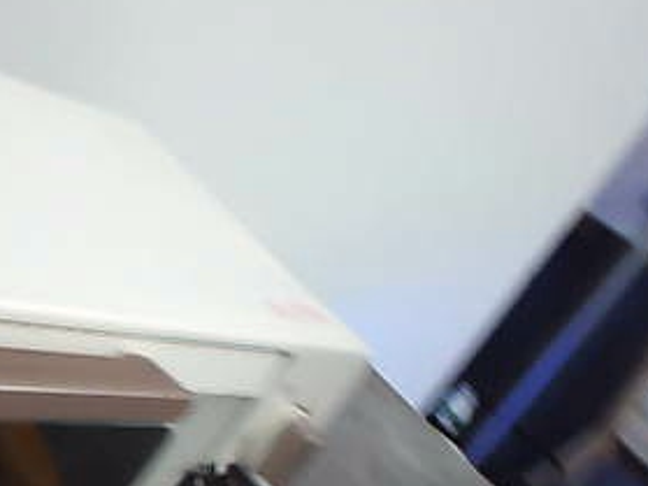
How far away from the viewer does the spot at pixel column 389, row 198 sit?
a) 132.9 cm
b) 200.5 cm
a) 132.9 cm
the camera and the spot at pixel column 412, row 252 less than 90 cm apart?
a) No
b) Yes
a) No
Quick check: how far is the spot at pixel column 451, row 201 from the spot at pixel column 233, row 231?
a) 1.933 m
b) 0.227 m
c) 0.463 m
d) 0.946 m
d) 0.946 m
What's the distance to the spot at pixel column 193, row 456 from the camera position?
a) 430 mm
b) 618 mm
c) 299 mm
a) 430 mm
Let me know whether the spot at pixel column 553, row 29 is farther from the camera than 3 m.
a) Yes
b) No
b) No
